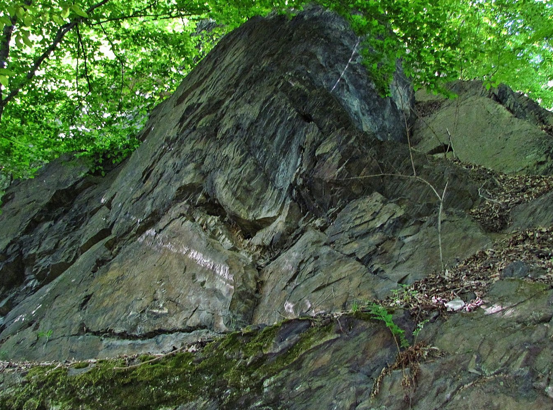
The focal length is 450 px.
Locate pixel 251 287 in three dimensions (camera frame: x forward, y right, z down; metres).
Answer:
(8.64, -0.47, 1.58)

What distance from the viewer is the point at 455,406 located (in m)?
4.59

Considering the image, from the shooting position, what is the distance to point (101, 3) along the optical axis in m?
11.4

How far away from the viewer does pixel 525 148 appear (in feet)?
38.5

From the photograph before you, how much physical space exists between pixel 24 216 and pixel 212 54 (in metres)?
7.49

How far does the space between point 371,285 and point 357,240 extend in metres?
1.51

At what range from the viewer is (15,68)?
1216cm

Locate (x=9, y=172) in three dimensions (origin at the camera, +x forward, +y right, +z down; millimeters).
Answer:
(15299, -8513, -999)

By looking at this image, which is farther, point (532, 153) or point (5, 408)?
point (532, 153)

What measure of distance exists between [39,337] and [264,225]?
17.2ft

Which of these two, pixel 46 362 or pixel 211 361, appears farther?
pixel 46 362

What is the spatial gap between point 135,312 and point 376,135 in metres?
7.34

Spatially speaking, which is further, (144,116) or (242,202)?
(144,116)

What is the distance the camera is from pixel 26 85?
12.5 metres

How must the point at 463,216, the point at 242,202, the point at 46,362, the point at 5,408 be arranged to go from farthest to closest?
the point at 242,202 → the point at 463,216 → the point at 46,362 → the point at 5,408

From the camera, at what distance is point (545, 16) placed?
11.5 m

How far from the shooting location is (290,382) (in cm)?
536

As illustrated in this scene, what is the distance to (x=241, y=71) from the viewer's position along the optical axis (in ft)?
40.9

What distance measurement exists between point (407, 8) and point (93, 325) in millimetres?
9394

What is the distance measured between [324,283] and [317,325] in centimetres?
210

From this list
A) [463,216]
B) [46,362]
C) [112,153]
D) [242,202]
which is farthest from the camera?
[112,153]

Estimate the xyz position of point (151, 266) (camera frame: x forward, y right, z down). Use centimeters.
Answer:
(983, -266, 134)

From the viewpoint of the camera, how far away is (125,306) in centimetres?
917
